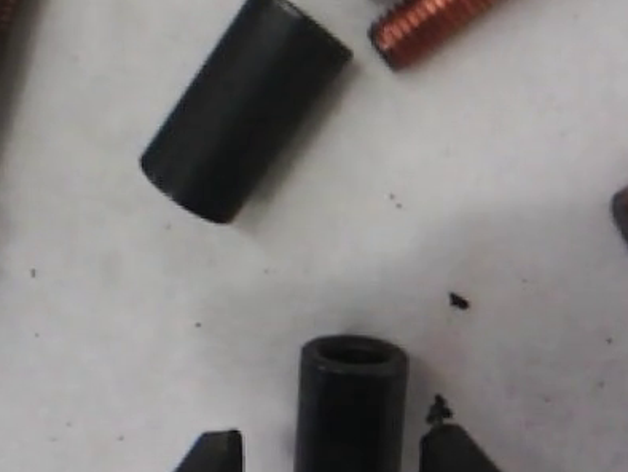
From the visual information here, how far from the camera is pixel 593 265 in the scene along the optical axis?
132 millimetres

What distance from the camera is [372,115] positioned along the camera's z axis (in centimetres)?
13.2

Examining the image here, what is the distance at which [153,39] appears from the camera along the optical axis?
13.4 centimetres

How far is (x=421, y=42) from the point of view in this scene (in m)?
0.123

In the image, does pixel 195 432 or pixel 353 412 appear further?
pixel 195 432

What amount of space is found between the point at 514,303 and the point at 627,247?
0.021m

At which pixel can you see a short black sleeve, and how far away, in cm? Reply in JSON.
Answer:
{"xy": [348, 469], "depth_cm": 12.5}

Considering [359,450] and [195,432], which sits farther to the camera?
[195,432]

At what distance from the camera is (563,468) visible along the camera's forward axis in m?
0.139

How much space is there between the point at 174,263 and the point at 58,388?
3.3 centimetres

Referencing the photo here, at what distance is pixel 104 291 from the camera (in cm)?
14.3

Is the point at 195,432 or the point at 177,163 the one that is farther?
the point at 195,432

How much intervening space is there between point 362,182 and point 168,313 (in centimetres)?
4.2

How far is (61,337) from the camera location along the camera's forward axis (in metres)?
0.145

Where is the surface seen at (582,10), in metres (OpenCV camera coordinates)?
(0.043, -0.036, 0.125)

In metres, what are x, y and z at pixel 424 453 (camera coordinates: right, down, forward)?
(0.015, 0.030, 0.109)

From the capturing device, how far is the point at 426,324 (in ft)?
0.450

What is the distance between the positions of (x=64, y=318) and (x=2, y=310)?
1.2 centimetres
